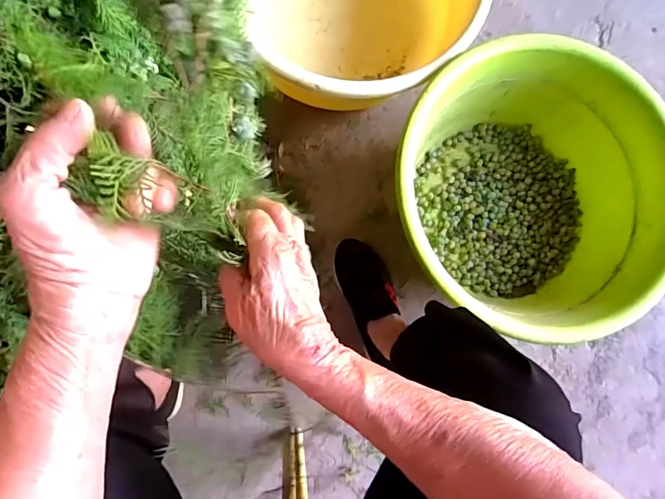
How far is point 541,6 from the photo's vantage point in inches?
33.74

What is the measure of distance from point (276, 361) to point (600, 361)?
78.2 centimetres

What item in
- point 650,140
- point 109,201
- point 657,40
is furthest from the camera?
point 657,40

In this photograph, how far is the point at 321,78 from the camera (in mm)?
612

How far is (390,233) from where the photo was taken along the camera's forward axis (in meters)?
0.773

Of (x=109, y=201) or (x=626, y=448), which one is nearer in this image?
(x=109, y=201)

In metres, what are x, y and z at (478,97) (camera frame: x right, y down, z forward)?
(0.252, -0.262, 0.729)

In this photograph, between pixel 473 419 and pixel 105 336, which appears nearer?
pixel 105 336

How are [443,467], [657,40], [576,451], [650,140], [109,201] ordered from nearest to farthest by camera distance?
[109,201] < [443,467] < [576,451] < [650,140] < [657,40]

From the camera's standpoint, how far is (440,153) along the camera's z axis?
2.585 ft

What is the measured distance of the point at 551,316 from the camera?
0.662 m

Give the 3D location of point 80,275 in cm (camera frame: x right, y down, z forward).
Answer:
(-13.5, 1.4, 22.8)

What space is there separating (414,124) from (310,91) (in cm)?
15.6

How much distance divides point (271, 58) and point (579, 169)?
585 millimetres

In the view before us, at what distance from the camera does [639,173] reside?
67.8cm

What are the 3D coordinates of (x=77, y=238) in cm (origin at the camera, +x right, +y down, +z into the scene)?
(-13.5, -0.6, 22.5)

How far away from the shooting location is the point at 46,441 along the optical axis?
22.4 centimetres

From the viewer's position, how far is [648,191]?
2.189ft

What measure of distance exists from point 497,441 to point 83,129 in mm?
291

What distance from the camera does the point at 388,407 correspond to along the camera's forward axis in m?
0.268

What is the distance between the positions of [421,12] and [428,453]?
0.757 metres

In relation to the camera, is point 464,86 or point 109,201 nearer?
point 109,201

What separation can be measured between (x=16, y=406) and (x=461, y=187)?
720 mm
